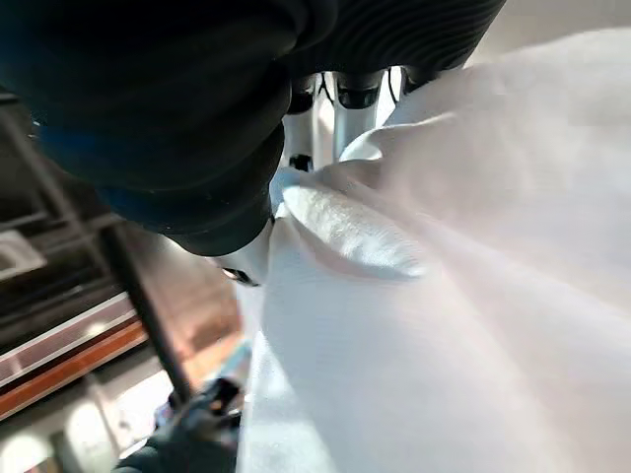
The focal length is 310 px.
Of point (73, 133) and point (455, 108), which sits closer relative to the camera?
point (73, 133)

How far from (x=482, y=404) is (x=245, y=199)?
0.247ft

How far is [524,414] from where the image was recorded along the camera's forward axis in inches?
3.00

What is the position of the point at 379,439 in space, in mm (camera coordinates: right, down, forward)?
(19, 45, 74)

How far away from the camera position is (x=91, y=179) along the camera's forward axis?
0.206ft

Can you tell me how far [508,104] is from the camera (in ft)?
0.410

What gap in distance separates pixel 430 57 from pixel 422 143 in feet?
0.094

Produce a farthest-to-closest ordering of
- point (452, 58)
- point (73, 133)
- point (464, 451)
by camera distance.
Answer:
point (452, 58)
point (464, 451)
point (73, 133)

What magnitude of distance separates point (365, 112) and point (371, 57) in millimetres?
39

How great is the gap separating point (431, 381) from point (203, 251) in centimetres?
6.9

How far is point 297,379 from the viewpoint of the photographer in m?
0.083

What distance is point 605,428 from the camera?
7.3cm

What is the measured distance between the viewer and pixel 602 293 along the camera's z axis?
0.094 m

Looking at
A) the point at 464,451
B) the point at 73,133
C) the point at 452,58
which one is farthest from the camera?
the point at 452,58

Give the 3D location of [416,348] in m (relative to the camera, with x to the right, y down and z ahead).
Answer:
(0.030, 0.025, 0.080)

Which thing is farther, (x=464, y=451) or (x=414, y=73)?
(x=414, y=73)

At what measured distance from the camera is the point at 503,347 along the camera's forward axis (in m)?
0.085

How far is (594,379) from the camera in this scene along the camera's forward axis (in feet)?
0.262

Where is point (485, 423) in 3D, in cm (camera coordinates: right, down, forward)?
(4.4, 4.1, 7.4)

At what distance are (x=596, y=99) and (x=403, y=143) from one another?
0.270 ft

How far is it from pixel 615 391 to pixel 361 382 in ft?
0.209

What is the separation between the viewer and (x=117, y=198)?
6.8 centimetres
